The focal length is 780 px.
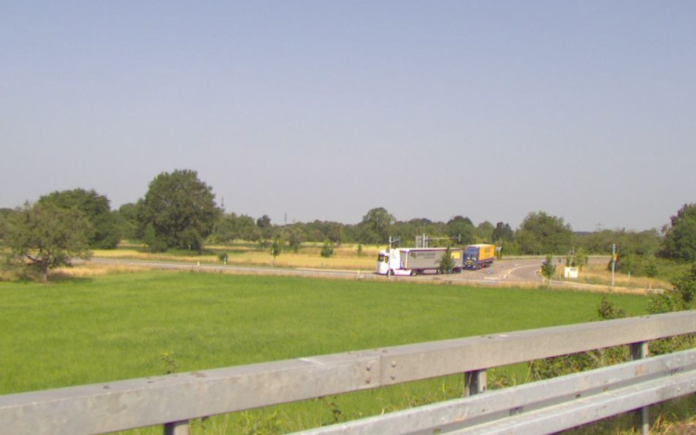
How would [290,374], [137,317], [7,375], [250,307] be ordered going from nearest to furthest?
[7,375] < [290,374] < [137,317] < [250,307]

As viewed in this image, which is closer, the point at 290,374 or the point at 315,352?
the point at 290,374

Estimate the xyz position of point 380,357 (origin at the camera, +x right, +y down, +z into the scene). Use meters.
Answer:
(1.74, 7.30, 41.98)

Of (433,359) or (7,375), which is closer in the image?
(7,375)

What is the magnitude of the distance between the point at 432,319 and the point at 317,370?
26038 mm

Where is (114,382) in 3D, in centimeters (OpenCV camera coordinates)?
(-1006, 682, 3295)

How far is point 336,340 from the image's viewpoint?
47983mm

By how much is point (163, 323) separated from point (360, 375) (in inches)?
842

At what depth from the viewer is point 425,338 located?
168 ft

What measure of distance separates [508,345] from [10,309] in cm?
3760

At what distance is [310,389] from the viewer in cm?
3367

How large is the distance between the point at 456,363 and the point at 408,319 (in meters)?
21.2

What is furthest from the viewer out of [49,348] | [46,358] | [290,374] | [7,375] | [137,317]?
[137,317]

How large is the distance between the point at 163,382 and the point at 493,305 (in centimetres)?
4891

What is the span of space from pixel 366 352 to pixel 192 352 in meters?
9.41

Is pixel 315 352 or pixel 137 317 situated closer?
pixel 315 352

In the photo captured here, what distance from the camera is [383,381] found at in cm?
3655

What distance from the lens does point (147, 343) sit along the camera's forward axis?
44413 mm

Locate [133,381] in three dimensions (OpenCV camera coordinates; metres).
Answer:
(-9.41, 6.94, 33.67)

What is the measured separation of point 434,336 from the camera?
5232 centimetres

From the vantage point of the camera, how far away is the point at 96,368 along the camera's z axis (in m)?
36.3

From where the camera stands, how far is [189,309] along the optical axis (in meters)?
64.1

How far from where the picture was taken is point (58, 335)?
46507 millimetres
